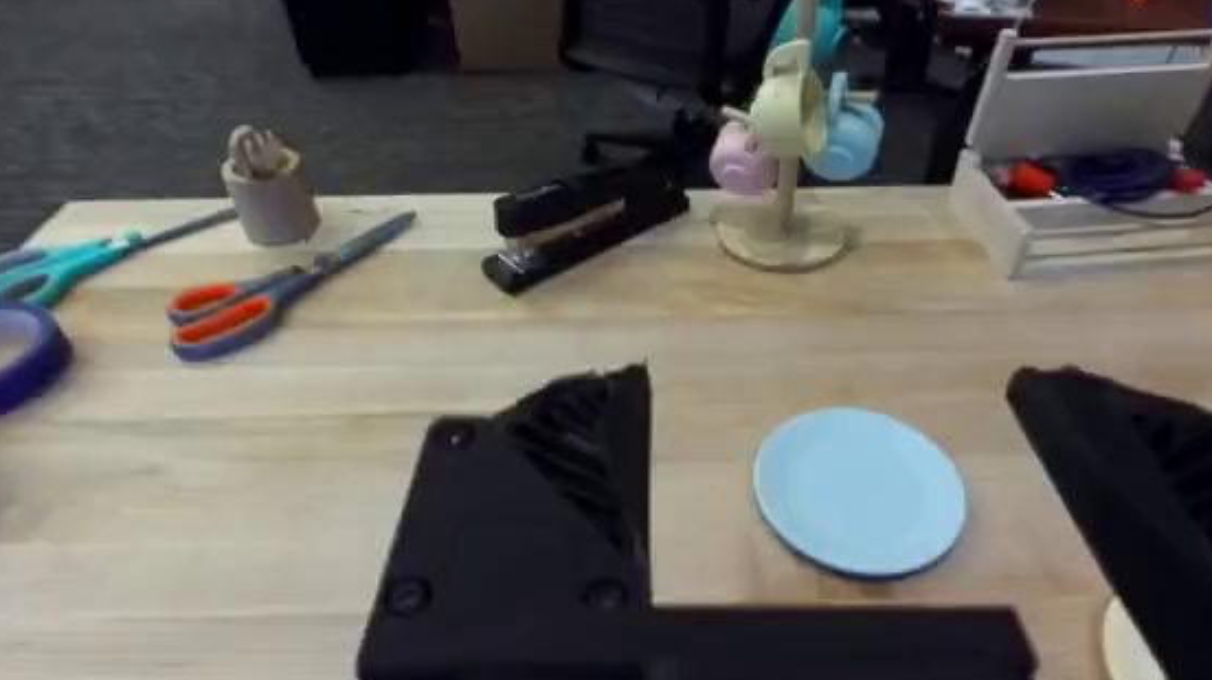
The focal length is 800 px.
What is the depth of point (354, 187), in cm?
241.0
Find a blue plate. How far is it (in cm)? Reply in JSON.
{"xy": [859, 485], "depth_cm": 44.6}
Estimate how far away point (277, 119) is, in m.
2.777
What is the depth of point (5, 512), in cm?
44.4
